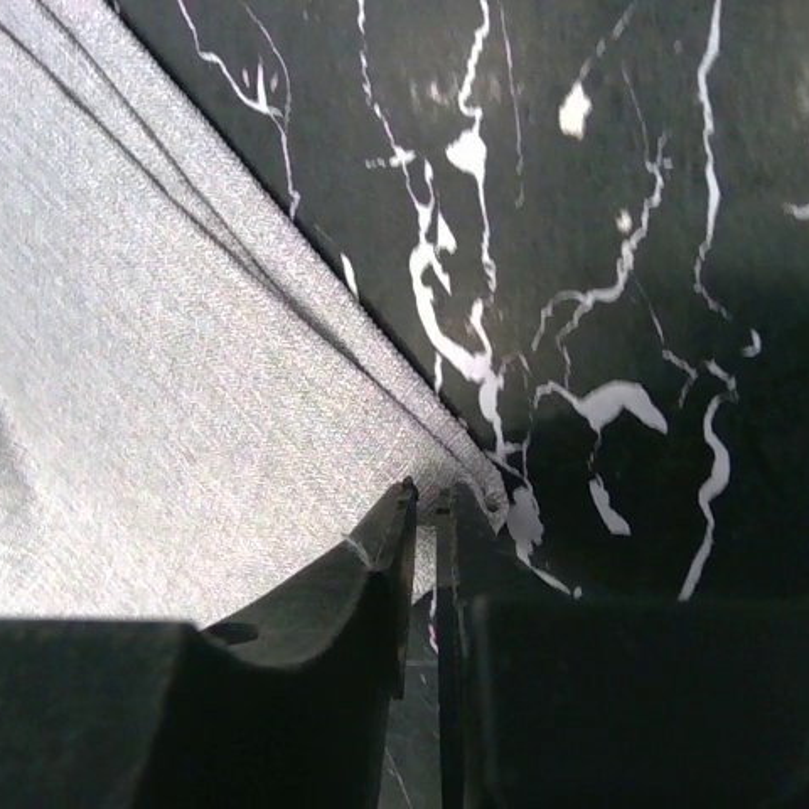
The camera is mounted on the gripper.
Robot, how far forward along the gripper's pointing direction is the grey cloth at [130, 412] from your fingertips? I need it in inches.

2.3 inches.

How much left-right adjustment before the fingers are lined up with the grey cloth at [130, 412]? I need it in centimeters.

9.0 centimeters left.

